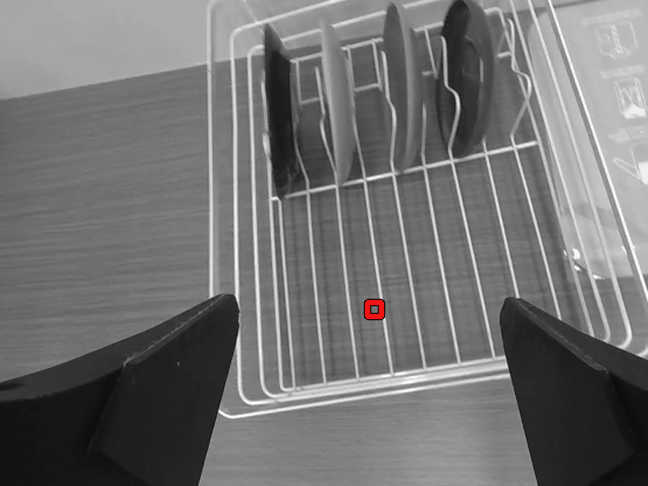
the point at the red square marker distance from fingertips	29 centimetres.
